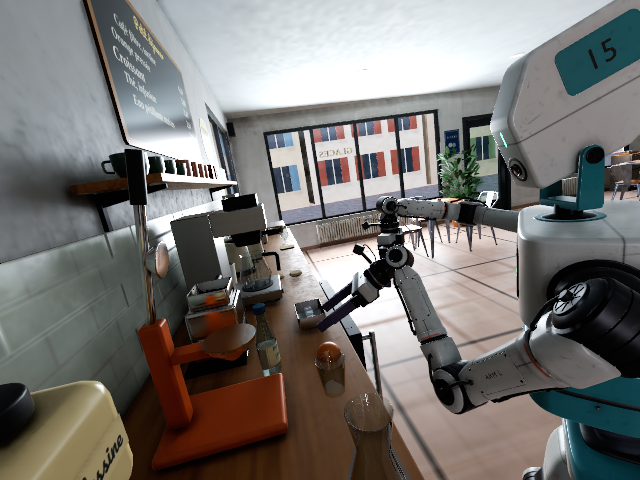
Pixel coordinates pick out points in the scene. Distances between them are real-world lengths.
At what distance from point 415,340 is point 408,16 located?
285.4 centimetres

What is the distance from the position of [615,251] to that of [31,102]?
3.642ft

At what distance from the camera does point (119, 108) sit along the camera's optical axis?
1020mm

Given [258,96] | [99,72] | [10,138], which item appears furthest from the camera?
[258,96]

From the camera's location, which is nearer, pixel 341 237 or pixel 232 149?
pixel 232 149

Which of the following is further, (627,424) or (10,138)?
(10,138)

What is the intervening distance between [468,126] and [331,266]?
440.1 centimetres

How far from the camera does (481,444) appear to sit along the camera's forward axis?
4.743ft

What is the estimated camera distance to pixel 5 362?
46.3 centimetres

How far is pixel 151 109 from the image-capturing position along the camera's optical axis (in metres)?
1.34

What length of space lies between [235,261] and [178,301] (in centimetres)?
49.8

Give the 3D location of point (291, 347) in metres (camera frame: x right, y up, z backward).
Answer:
(-0.090, -0.341, -0.909)

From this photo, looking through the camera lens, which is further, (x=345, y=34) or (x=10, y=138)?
(x=345, y=34)

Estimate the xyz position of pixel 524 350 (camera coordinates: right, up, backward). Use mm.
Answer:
(295, -159, -413)

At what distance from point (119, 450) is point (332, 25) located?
3110 mm

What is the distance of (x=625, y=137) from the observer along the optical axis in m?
0.46

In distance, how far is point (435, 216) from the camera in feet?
3.26

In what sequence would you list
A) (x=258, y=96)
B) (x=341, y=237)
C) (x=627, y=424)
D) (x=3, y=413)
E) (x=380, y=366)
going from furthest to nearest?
1. (x=341, y=237)
2. (x=258, y=96)
3. (x=380, y=366)
4. (x=627, y=424)
5. (x=3, y=413)

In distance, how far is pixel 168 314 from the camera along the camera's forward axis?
3.657ft

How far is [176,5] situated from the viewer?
194.3cm

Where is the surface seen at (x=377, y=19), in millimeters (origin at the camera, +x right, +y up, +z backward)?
(511, 1961, -2548)

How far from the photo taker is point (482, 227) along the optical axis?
5537 millimetres

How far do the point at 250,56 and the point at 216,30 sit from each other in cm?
59.0
